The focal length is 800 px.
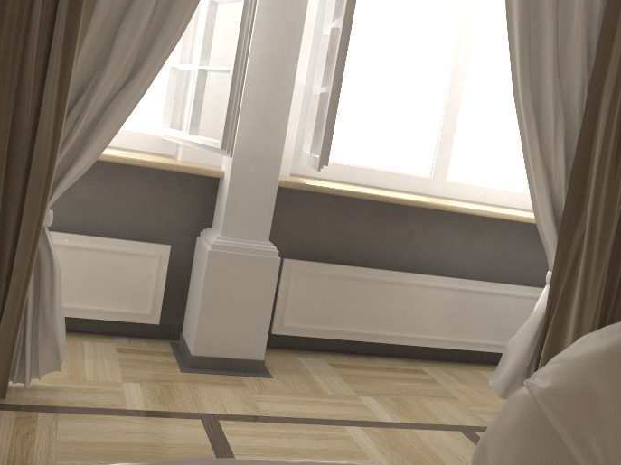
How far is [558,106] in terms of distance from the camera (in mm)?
3151

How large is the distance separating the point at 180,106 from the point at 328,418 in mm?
1532

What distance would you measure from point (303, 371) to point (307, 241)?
2.03 feet

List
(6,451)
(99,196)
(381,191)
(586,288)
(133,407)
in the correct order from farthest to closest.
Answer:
1. (381,191)
2. (99,196)
3. (586,288)
4. (133,407)
5. (6,451)

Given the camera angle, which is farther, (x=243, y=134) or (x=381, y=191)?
(x=381, y=191)

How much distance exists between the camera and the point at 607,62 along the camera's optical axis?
3.12 meters

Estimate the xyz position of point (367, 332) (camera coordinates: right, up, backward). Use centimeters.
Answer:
(27, -47, -377)

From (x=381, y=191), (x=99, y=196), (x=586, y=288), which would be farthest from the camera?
(x=381, y=191)

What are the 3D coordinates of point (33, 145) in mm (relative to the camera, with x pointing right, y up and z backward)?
(-896, 281, -2615)

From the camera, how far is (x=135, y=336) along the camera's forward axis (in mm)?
3554

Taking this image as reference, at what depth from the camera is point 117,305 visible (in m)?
3.42

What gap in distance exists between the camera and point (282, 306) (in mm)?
3636

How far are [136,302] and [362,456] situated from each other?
1282 mm

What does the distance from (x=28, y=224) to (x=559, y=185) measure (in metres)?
2.03

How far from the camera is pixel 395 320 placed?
381 centimetres

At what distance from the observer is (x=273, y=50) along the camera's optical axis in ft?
10.4

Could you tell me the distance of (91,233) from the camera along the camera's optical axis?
345cm

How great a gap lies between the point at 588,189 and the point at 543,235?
0.86ft

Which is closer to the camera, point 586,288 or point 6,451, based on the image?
point 6,451

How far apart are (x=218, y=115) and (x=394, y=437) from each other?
1.57m

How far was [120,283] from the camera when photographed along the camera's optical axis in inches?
134

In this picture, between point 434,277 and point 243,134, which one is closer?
point 243,134

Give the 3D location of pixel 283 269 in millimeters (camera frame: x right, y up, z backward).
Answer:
(-121, -166, -3607)
